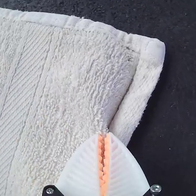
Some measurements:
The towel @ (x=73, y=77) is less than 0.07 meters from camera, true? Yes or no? no
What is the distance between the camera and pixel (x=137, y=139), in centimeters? 12.2
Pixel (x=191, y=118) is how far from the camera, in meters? 0.120
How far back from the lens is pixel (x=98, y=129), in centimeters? 12.4
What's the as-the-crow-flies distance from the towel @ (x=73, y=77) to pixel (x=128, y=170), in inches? 2.4
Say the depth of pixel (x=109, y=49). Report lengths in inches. 5.0
